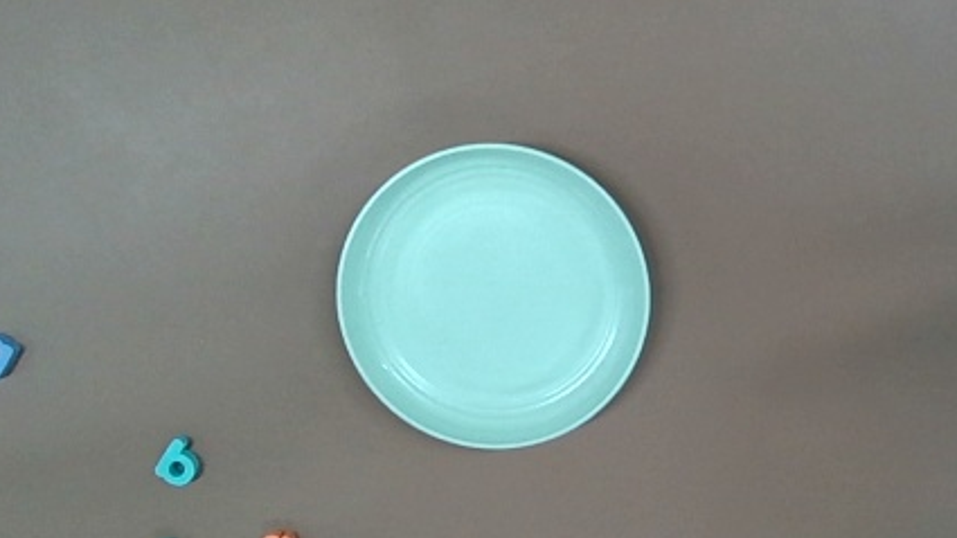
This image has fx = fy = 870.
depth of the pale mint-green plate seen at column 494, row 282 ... 0.570 m.
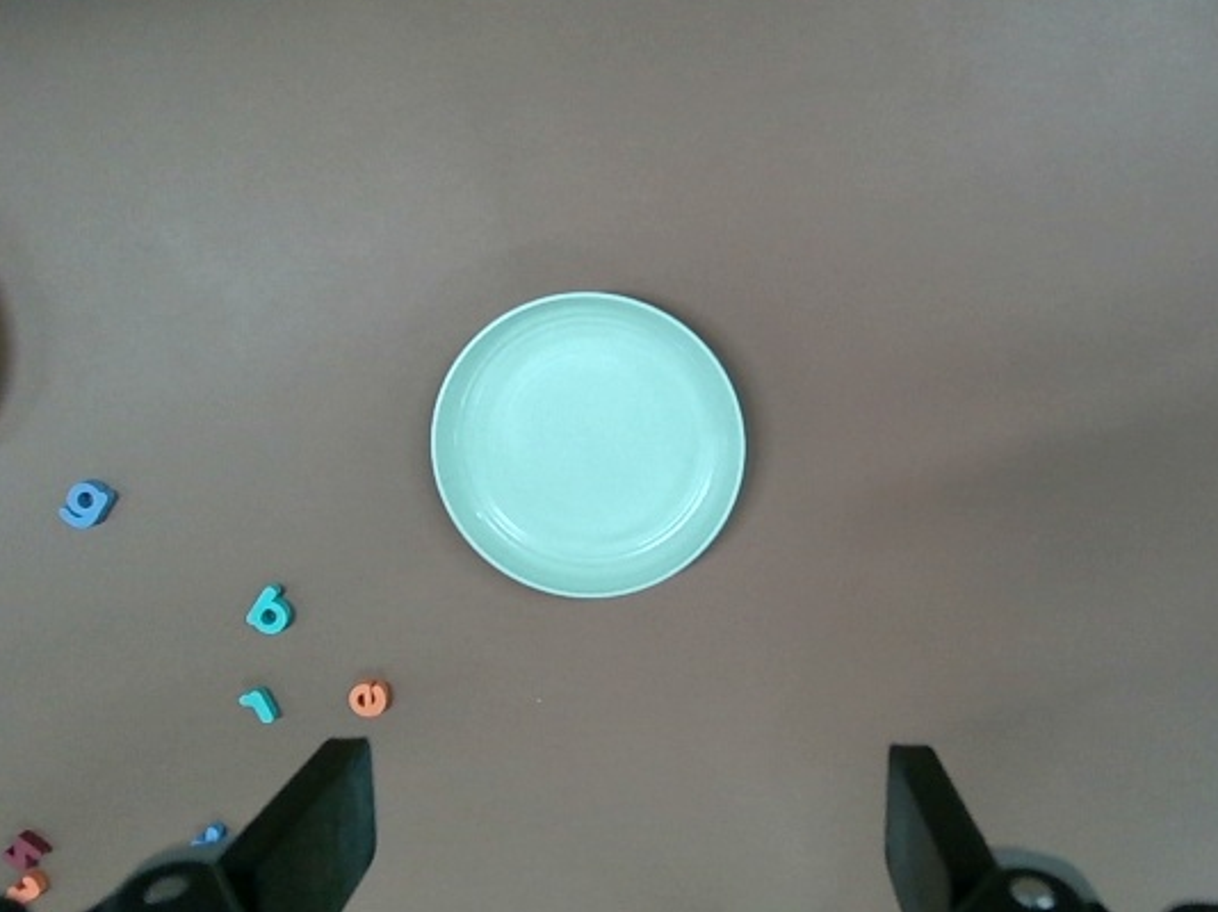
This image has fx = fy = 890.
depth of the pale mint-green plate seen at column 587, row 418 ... 0.575 m.
